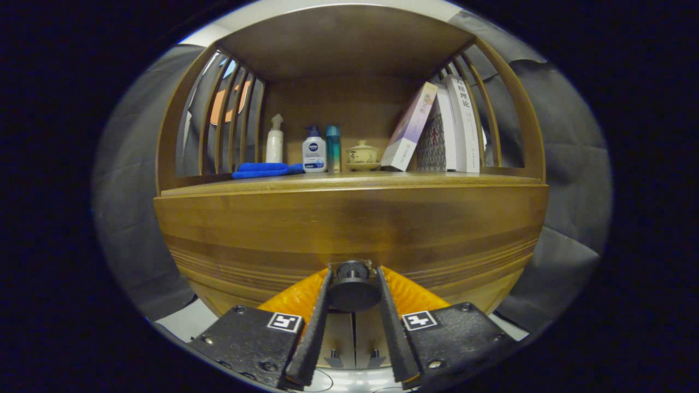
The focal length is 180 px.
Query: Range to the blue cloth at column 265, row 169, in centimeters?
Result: 32.3 cm
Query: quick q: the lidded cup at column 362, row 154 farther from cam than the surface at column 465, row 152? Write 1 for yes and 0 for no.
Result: 1
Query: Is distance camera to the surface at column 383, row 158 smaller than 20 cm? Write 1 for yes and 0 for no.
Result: 0
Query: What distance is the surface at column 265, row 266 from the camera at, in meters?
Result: 0.138 m
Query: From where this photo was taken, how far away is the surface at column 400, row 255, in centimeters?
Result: 14.0 cm
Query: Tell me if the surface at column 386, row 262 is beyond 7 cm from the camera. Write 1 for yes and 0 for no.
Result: 1
